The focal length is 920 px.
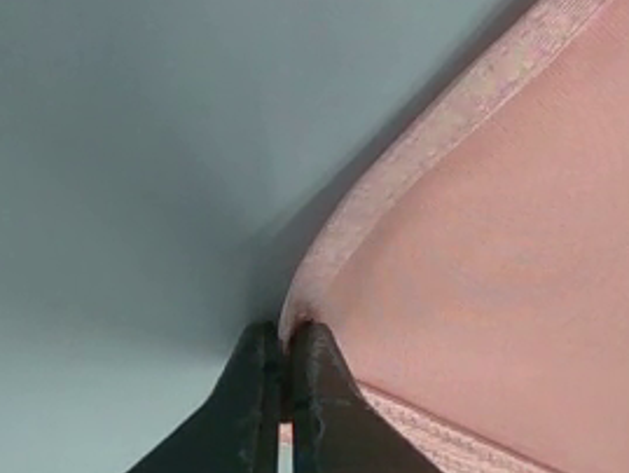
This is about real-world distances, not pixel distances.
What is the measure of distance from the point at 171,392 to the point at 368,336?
0.034 m

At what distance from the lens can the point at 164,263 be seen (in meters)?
0.135

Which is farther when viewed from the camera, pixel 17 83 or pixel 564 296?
pixel 564 296

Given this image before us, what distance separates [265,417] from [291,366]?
20 millimetres

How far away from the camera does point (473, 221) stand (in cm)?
14.5

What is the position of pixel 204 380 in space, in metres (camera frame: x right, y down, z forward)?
(-0.019, 0.024, 0.152)

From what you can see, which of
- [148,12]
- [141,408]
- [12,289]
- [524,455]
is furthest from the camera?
[524,455]

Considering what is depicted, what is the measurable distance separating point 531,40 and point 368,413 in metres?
0.059

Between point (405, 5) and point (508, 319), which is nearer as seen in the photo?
point (405, 5)

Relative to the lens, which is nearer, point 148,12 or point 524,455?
point 148,12

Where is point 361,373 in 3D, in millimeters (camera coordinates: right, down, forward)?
(8, 23, 158)

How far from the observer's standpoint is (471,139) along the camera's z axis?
0.445 ft

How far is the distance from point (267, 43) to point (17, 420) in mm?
76

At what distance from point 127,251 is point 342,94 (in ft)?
0.127

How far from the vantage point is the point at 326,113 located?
0.415ft

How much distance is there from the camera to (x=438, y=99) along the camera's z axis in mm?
130

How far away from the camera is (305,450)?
93mm

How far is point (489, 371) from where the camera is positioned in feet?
0.544

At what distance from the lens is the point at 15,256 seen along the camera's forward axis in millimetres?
128

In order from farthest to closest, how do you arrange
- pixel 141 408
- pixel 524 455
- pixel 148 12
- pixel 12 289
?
pixel 524 455
pixel 141 408
pixel 12 289
pixel 148 12

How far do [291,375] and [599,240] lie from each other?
6.5 centimetres

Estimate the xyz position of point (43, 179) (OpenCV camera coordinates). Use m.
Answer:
(-0.037, -0.008, 0.122)

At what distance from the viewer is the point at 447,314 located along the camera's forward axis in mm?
156
